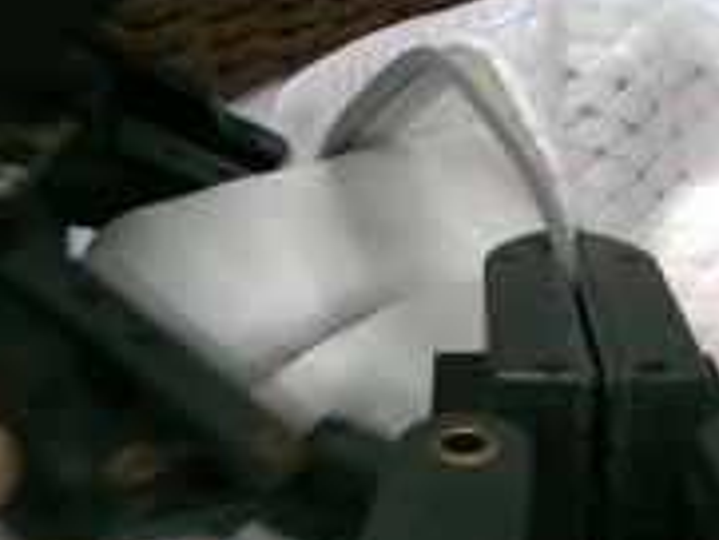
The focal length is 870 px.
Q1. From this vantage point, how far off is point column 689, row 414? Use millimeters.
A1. 93 mm

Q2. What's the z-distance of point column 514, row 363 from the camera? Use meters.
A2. 0.099 m

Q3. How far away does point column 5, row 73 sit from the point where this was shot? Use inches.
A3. 3.5 in

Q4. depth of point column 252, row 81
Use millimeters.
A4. 316 mm

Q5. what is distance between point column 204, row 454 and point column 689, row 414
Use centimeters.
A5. 6.9 cm

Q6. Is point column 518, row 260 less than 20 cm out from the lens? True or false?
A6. True

